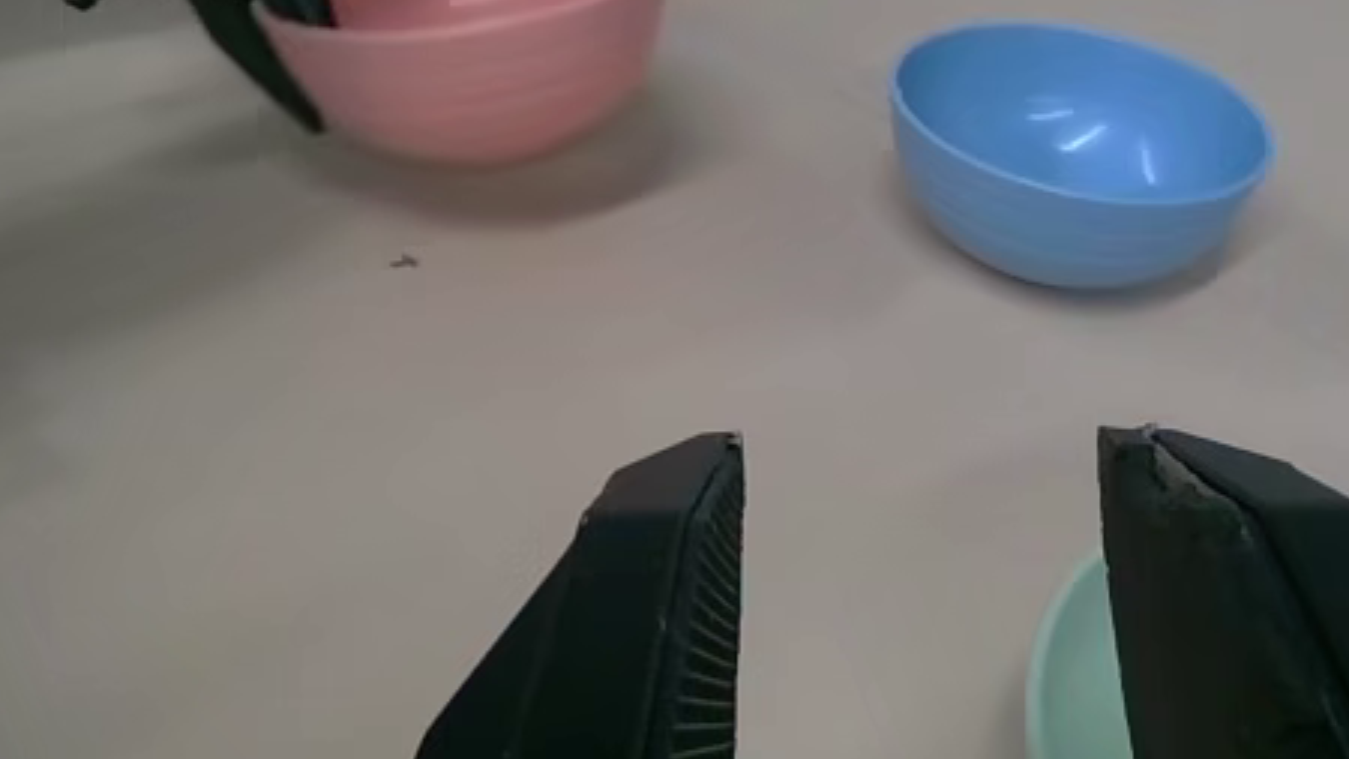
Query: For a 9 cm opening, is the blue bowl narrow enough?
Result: No
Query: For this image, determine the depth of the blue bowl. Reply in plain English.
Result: The blue bowl sits about 44.9 cm away.
